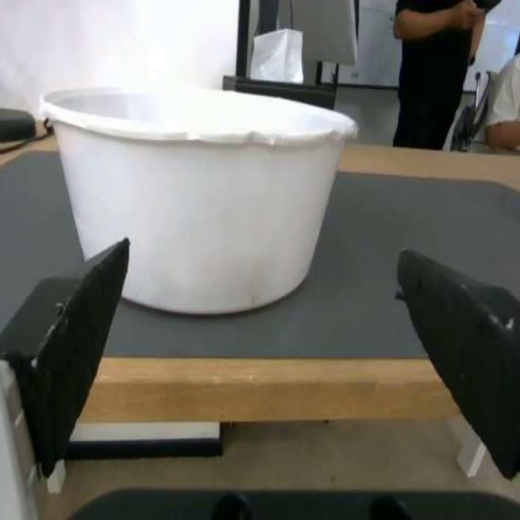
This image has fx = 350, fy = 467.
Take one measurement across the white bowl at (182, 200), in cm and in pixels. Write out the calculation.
Physical size ≈ 17.5 cm
Opposite edges: (71, 199), (326, 203)
Size in pixels = sqrt((326 - 71)^2 + (203 - 199)^2) = 255 px
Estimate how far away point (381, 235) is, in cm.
37.6
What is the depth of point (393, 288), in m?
0.288
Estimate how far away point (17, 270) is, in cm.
26.5
